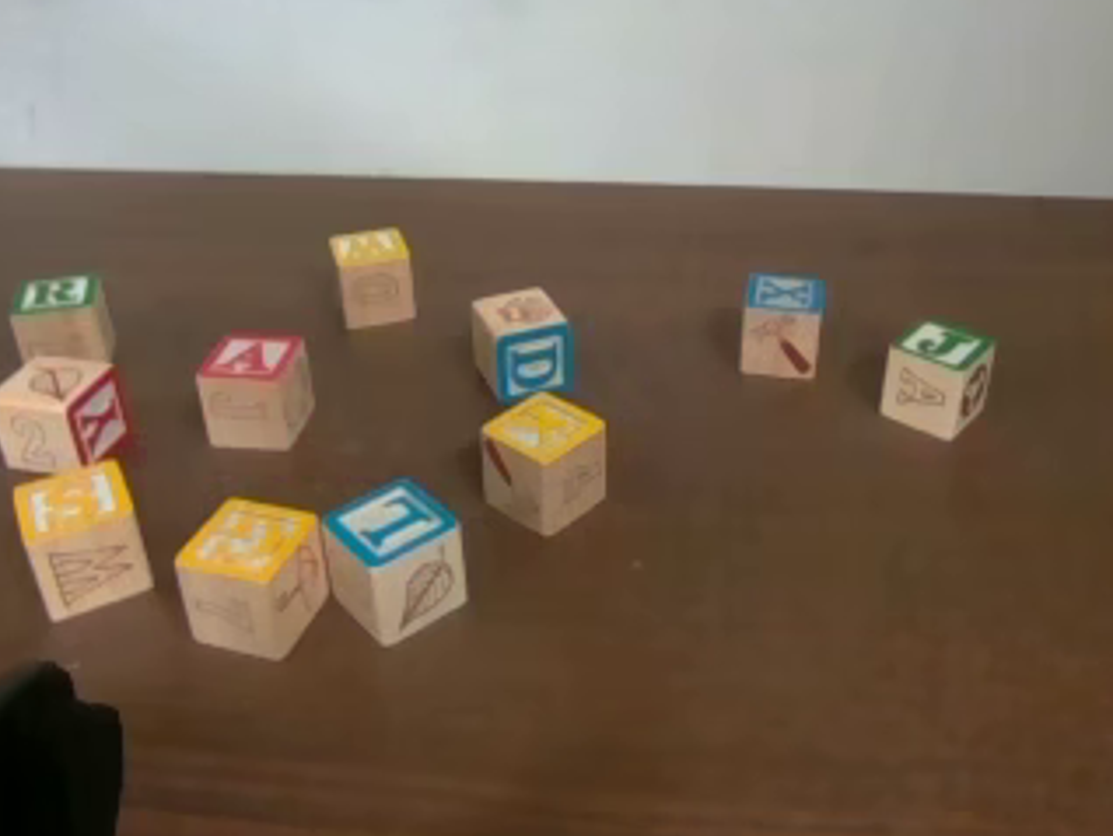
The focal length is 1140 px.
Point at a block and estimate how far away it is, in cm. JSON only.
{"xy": [250, 564], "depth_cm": 32.0}
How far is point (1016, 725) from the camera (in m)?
0.313
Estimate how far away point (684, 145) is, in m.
0.631
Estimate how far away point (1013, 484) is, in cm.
40.7
